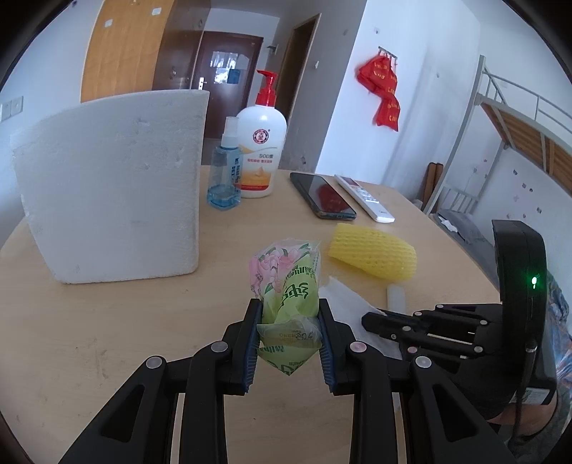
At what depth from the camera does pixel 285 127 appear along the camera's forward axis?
29.1 centimetres

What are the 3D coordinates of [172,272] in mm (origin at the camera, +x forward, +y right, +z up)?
(186, -108, -23)

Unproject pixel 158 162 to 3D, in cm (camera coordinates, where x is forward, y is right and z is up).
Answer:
(12.0, -8.5, 5.7)

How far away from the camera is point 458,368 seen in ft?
0.292

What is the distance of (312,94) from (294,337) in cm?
206.5

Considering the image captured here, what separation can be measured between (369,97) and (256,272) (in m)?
1.784

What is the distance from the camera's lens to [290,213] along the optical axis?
33.4cm

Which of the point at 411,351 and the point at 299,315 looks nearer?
the point at 299,315

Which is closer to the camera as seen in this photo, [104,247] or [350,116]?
[104,247]

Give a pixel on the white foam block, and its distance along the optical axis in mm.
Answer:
(110, 199), 117 mm

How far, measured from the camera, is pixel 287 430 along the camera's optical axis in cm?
11.2

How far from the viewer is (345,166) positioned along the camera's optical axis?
1701 mm

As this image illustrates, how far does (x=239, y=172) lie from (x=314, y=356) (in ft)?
0.804

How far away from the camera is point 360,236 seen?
249 millimetres

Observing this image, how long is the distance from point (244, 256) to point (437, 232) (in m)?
0.467

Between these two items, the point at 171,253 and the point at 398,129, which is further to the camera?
the point at 398,129

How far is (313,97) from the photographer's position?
1581 millimetres

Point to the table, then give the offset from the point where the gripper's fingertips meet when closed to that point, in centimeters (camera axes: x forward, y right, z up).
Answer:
[107, 321], offset (0.2, -15.3, -2.7)

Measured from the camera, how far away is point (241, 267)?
8.83 inches
